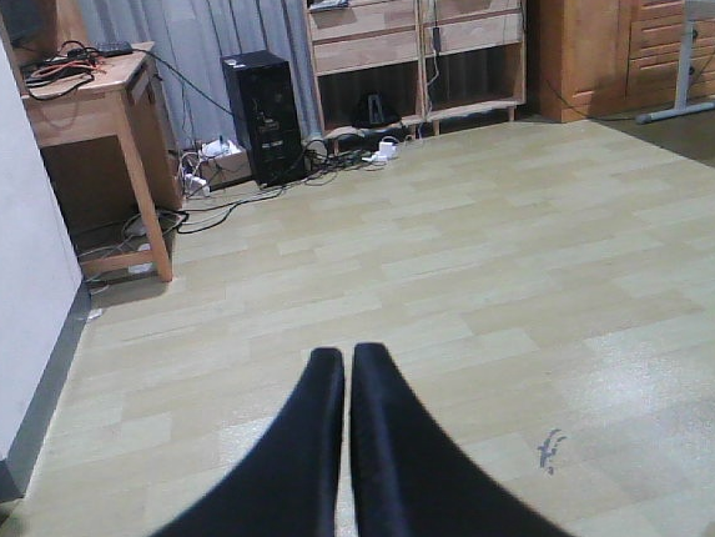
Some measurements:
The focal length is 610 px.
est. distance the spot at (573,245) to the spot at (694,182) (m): 0.73
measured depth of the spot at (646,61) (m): 3.31
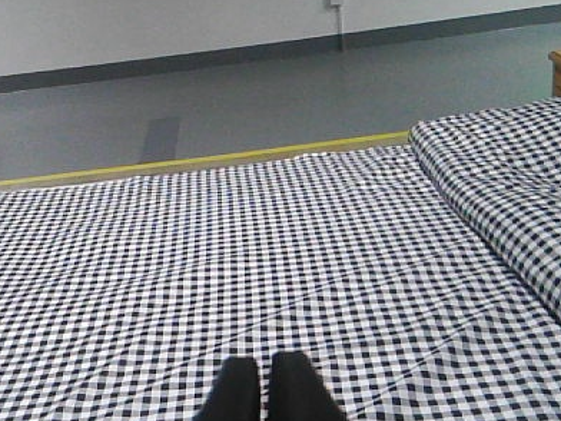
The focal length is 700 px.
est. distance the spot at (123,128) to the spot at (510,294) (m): 3.01
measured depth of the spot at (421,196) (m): 1.28
